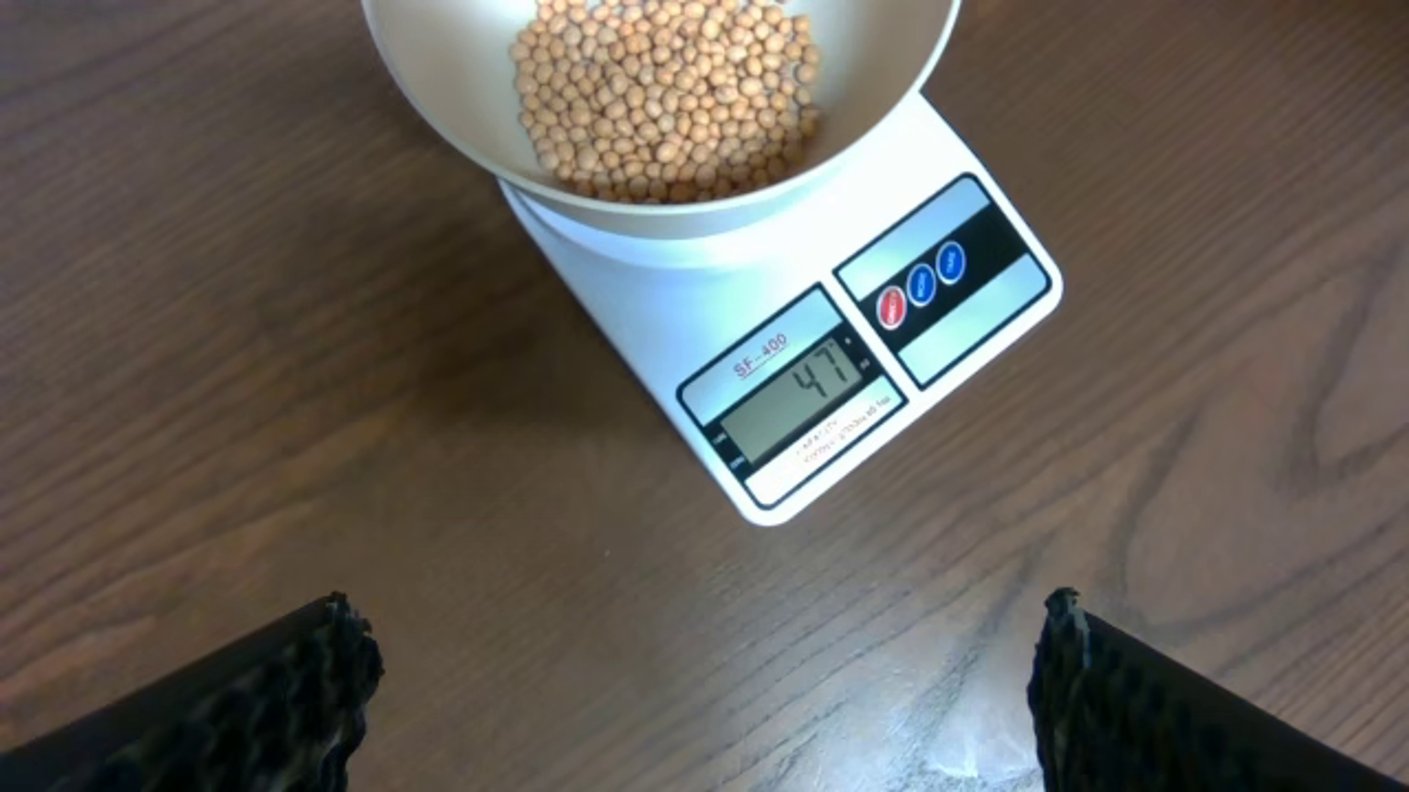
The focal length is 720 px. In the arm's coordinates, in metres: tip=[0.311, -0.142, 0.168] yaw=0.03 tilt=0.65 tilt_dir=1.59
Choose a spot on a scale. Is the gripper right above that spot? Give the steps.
Scale: pixel (820, 317)
Going straight down, the gripper lands at: (703, 577)
Error right in the picture: about 0.042 m
Error up in the picture: about 0.093 m
Picture right, in the arm's axes = (cos(yaw), sin(yaw)) = (cos(0.03), sin(0.03)) = (1.000, 0.030)
Picture up, in the arm's axes = (-sin(yaw), cos(yaw)) = (-0.030, 1.000)
Move = error right * picture right + error up * picture up = 0.042 * (1.000, 0.030) + 0.093 * (-0.030, 1.000) = (0.039, 0.094) m
Goal = tip + move = (0.311, -0.142) + (0.039, 0.094) = (0.350, -0.048) m
Length of the move = sqrt(0.039^2 + 0.094^2) = 0.102 m
Lined up (within 0.02 m)? 0.102 >= 0.02, so no
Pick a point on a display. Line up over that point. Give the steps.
Display: pixel (820, 381)
Going straight down, the gripper lands at: (703, 577)
Error right in the picture: about 0.042 m
Error up in the picture: about 0.070 m
Picture right, in the arm's axes = (cos(yaw), sin(yaw)) = (cos(0.03), sin(0.03)) = (1.000, 0.030)
Picture up, in the arm's axes = (-sin(yaw), cos(yaw)) = (-0.030, 1.000)
Move = error right * picture right + error up * picture up = 0.042 * (1.000, 0.030) + 0.070 * (-0.030, 1.000) = (0.040, 0.071) m
Goal = tip + move = (0.311, -0.142) + (0.040, 0.071) = (0.351, -0.071) m
Length of the move = sqrt(0.040^2 + 0.071^2) = 0.081 m
Lined up before the move (within 0.02 m)? 0.081 >= 0.02, so no
